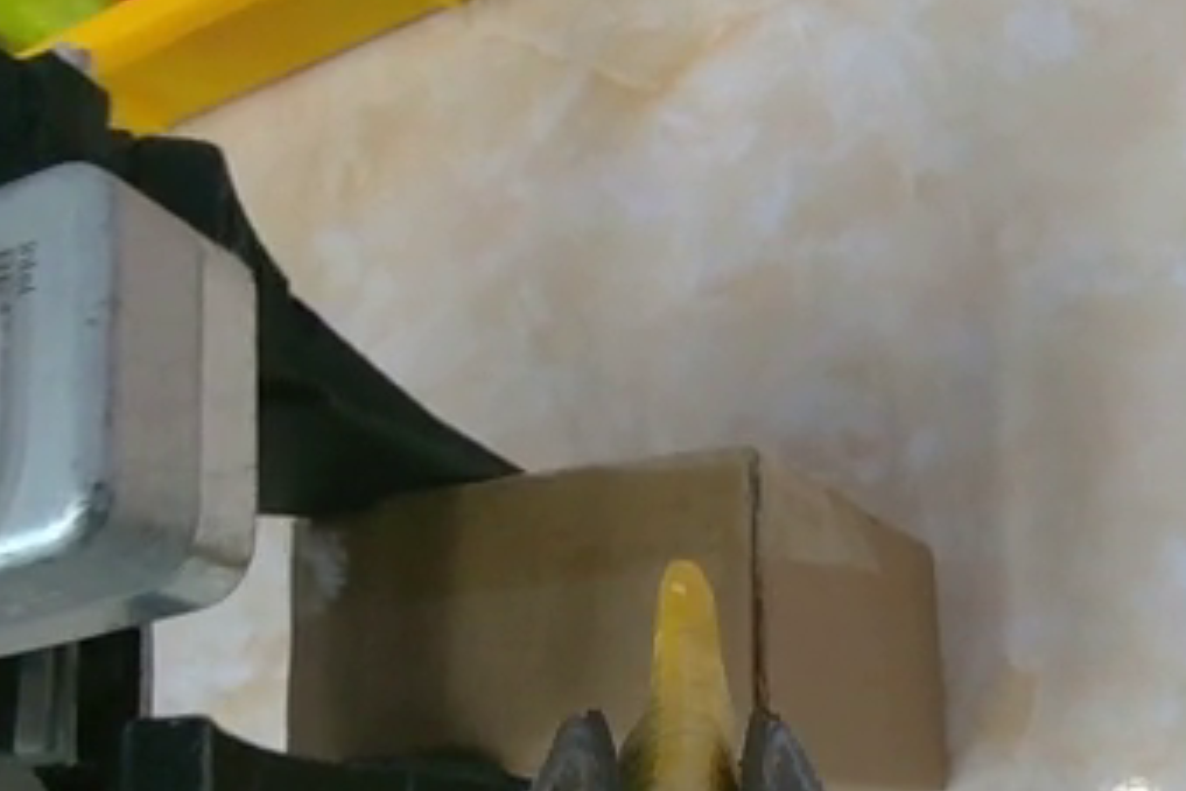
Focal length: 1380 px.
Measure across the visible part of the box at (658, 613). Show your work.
Actual span ≈ 14.3 cm
Edges: (295, 591), (934, 631)
Span in pixels = √((934 - 295)² + (631 - 591)²) = 640 px
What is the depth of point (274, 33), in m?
0.426
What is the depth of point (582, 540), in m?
0.260
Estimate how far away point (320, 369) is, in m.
0.241
